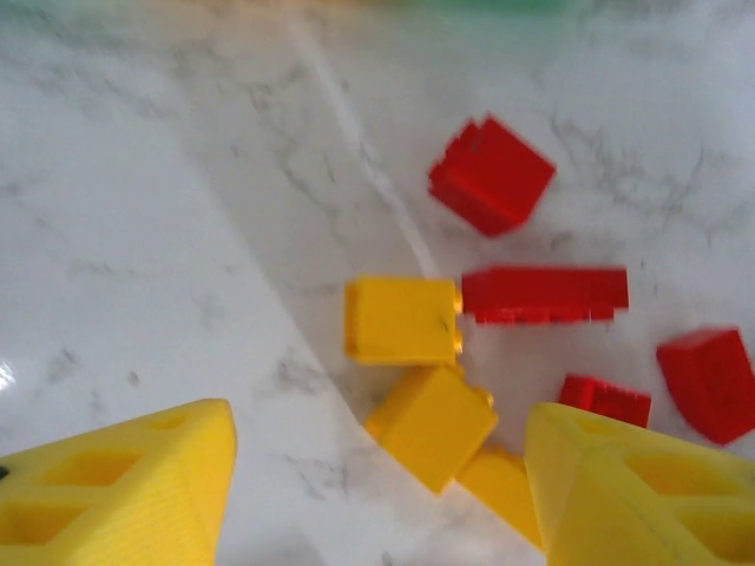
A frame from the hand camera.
1. If y grows downward from the top of the photo, does the yellow brick at (493,474) have a smaller y than the yellow lego at (399,321)?
No
2. Which of the yellow lego at (399,321) or the yellow brick at (493,474) would a wiper moving downward from the image's top border reach sooner?
The yellow lego
3. Hit the yellow brick at (493,474) sideways toward the nearest side edge of the frame. Which way is that, right or left?
Right
